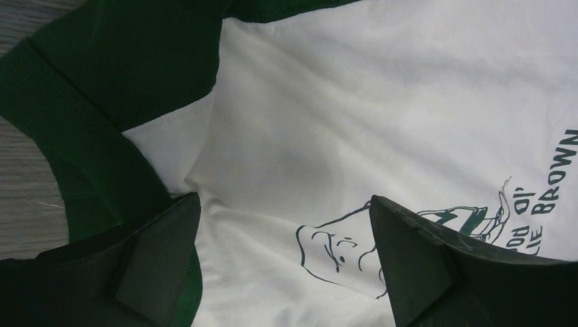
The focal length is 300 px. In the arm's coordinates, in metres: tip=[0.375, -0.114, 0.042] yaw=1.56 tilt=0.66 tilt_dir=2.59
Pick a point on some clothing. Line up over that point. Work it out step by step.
Clothing: pixel (290, 107)
Spot straight below the gripper: (269, 185)
Error right in the picture ≈ 0.013 m
Error up in the picture ≈ 0.044 m
Picture right, in the arm's axes = (cos(yaw), sin(yaw)) = (cos(1.56), sin(1.56)) = (0.011, 1.000)
Picture up, in the arm's axes = (-sin(yaw), cos(yaw)) = (-1.000, 0.011)
Move = error right × picture right + error up × picture up = 0.013 × (0.011, 1.000) + 0.044 × (-1.000, 0.011) = (-0.044, 0.013) m
New position = tip + move = (0.375, -0.114) + (-0.044, 0.013) = (0.331, -0.101) m
Distance to move = √((-0.044)² + 0.013²) = 0.046 m
Lined up to begin with (within 0.02 m)? 0.046 ≥ 0.02, so no
